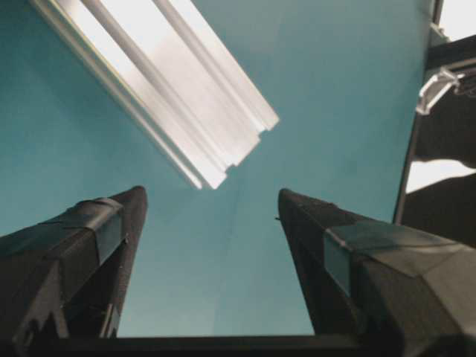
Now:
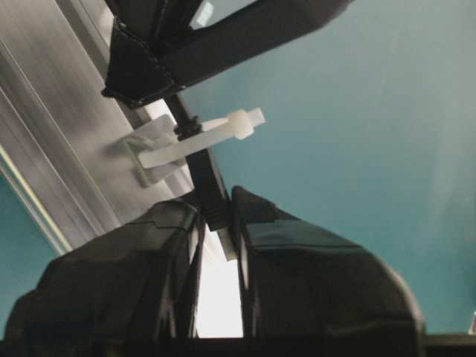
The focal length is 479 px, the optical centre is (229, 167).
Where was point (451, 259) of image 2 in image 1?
[395, 48]
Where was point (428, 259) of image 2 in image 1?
[371, 46]
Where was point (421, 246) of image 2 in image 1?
[363, 36]
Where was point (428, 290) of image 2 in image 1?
[374, 72]
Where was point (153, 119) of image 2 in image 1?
out of view
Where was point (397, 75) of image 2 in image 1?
out of view
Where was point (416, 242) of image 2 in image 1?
[359, 32]
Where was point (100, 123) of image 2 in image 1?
out of view
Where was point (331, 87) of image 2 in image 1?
out of view
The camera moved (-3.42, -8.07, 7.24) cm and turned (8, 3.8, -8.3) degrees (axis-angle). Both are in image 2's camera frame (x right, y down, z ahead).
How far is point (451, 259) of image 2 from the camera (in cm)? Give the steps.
Match in image 1: (395, 48)
Lens distortion: small
With the camera's turn undone = (395, 48) rotated by (-8, -3.8, 8.3) degrees = (367, 140)
Shift in y = 140 - 259 = -119 px
Pixels from centre = 140 - 167 = -27 px
Depth = (focal length * move down - pixels from centre * move ahead) / shift = (479 * (-8.07) - (-27) * 7.24) / (-119) = (-3865.53 - (-195.48)) / (-119) = -3670.05 / (-119) = 30.8 cm
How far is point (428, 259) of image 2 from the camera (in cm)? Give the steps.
Match in image 1: (371, 46)
Lens distortion: small
With the camera's turn undone = (371, 46) rotated by (-8, -3.8, 8.3) degrees = (345, 135)
Shift in y = 135 - 259 = -124 px
Pixels from centre = 135 - 167 = -32 px
Depth = (focal length * move down - pixels from centre * move ahead) / shift = (479 * (-8.07) - (-32) * 7.24) / (-124) = (-3865.53 - (-231.68)) / (-124) = -3633.85 / (-124) = 29.3 cm
